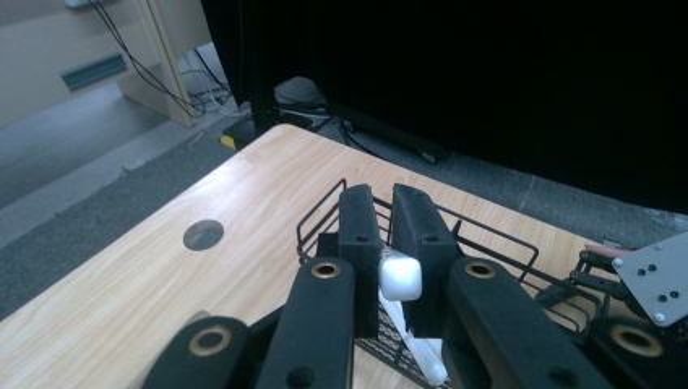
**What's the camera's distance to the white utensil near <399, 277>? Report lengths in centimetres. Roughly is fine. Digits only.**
8

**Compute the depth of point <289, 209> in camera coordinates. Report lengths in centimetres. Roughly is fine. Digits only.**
47

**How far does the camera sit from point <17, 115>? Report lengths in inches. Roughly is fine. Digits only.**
45

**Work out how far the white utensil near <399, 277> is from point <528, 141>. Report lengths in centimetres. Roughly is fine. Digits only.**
127

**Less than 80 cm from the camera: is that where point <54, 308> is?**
yes

